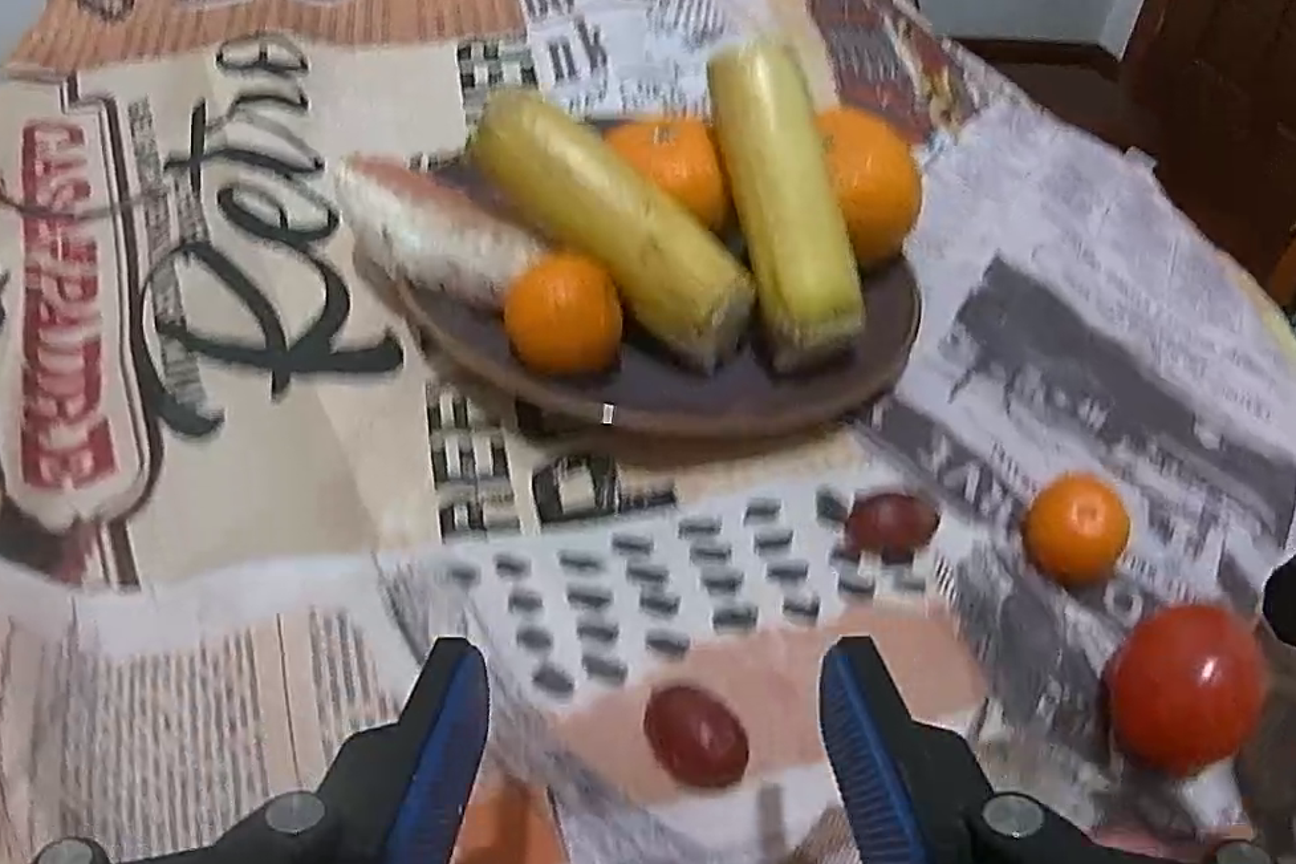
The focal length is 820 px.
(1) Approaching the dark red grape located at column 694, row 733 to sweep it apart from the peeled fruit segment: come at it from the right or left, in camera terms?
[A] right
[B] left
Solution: [B] left
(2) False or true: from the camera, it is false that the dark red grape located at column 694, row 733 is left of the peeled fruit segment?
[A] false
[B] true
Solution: [B] true
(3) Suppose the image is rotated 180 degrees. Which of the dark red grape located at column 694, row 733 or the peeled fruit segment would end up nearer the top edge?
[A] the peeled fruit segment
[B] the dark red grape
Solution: [B] the dark red grape
